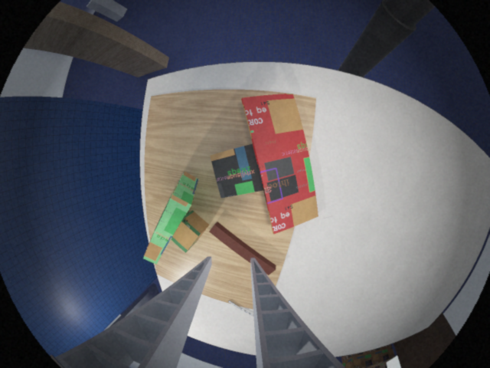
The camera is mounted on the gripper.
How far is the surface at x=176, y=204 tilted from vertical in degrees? 65 degrees.
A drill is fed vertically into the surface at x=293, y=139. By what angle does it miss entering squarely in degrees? 25 degrees.
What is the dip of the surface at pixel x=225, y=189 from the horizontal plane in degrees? 0 degrees.
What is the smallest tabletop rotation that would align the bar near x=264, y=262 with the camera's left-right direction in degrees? 37 degrees.
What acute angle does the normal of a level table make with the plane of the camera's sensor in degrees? 73 degrees.
